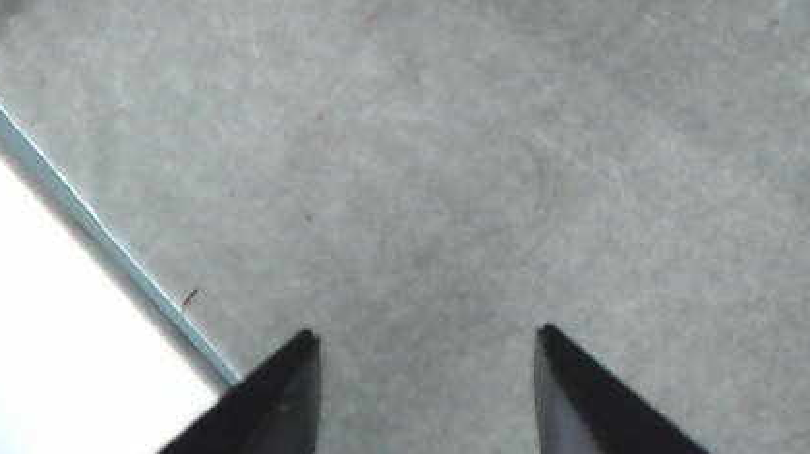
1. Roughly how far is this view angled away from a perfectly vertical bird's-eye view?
About 28 degrees
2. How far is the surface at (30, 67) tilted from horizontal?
About 0 degrees
